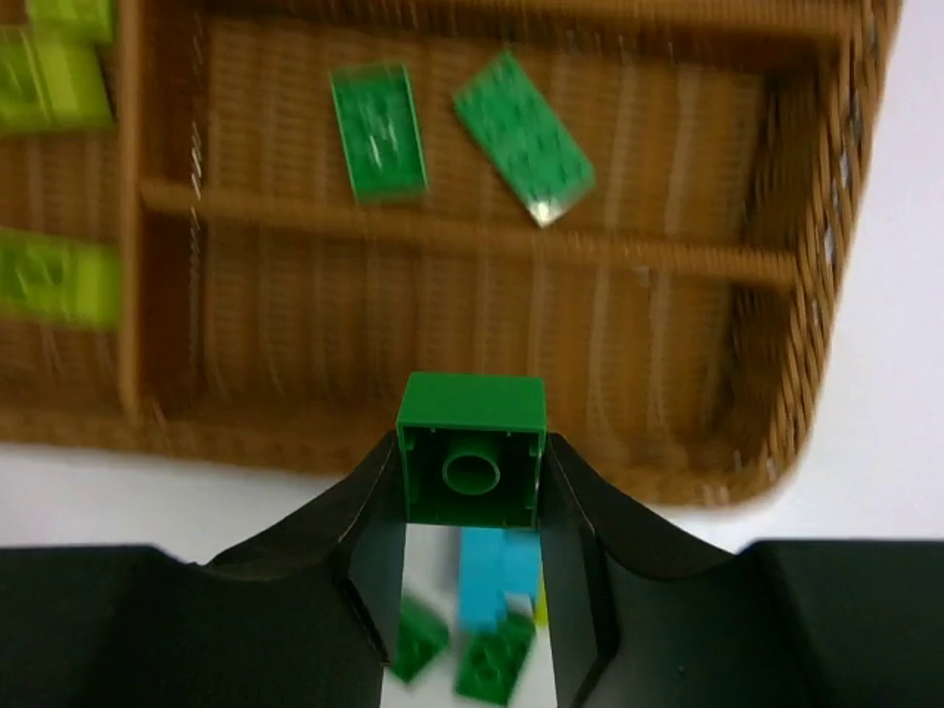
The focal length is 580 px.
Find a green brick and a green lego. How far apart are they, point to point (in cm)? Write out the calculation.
Green brick: at (375, 109), depth ≈ 24.0 cm
Green lego: at (469, 431), depth ≈ 13.4 cm
Offset across the image ≈ 12.8 cm
Depth offset = 24.0 − 13.4 = 10.6 cm
Total distance = √(offset across the image² + depth offset²) = √(12.8² + 10.6²) = 16.6 cm
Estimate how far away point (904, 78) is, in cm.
26.2
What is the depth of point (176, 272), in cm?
25.1
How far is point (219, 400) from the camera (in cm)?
27.6
